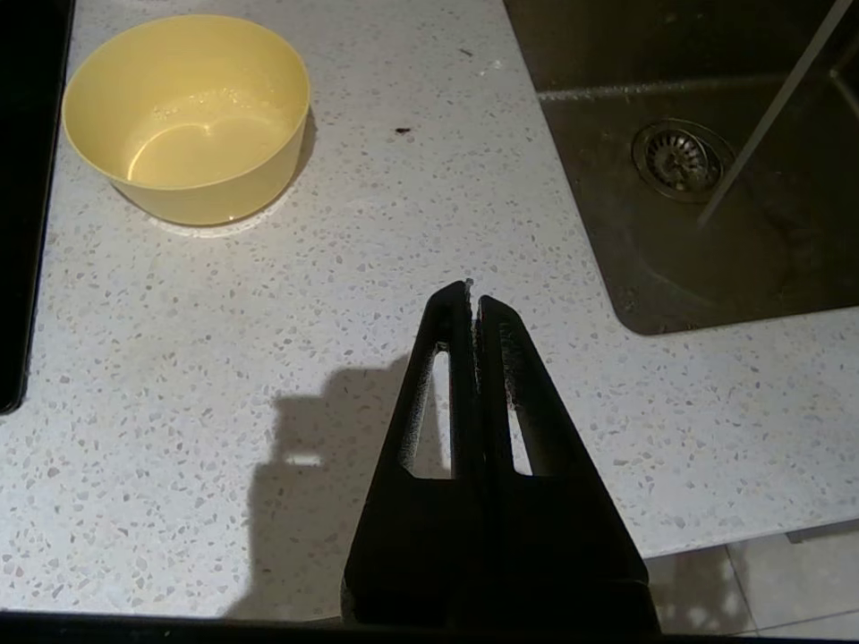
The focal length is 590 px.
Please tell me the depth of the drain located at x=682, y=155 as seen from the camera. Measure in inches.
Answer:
25.2 in
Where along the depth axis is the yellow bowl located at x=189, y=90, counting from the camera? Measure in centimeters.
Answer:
34.7 cm
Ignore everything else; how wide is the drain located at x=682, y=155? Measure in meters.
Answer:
0.098 m
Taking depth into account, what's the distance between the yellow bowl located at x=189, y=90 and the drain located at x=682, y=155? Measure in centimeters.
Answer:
52.0 cm
